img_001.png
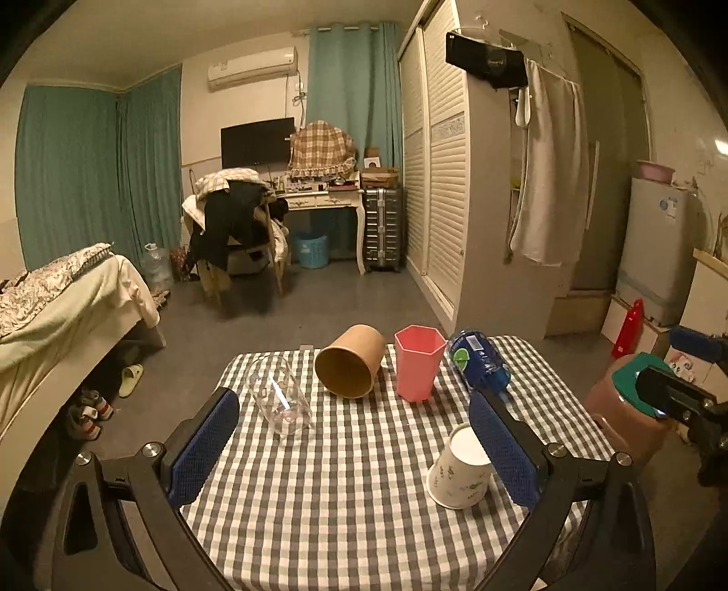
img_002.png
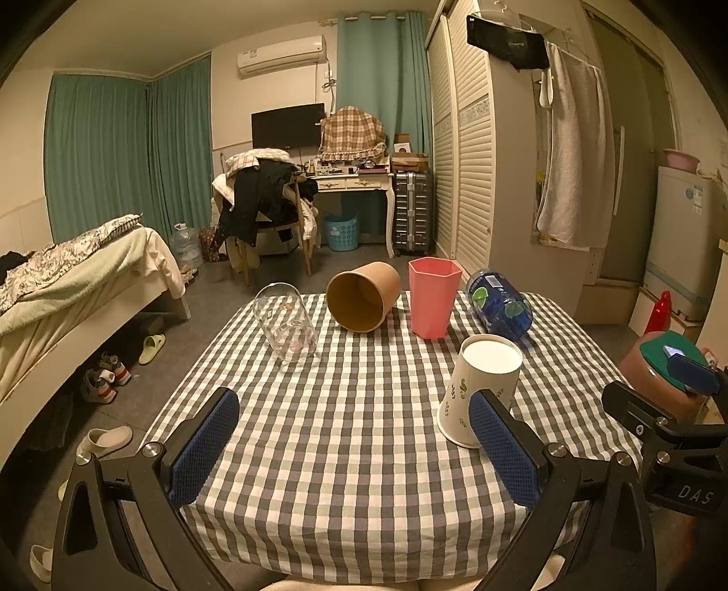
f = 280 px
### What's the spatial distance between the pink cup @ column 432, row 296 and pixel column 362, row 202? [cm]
roughly 227.8 cm

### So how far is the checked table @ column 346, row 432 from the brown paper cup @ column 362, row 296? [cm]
roughly 23.6 cm

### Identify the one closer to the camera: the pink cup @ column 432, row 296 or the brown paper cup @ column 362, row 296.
the pink cup

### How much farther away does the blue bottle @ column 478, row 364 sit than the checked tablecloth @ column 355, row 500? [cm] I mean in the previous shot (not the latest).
roughly 10.8 cm

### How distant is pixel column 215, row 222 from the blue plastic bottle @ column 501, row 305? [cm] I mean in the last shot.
roughly 291.6 cm

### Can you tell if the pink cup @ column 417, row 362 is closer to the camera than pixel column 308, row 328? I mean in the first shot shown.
yes

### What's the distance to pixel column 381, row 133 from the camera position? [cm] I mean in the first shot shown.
roughly 215.8 cm

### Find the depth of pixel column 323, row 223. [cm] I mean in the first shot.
roughly 246.1 cm

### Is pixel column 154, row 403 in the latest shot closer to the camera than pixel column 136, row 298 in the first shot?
yes

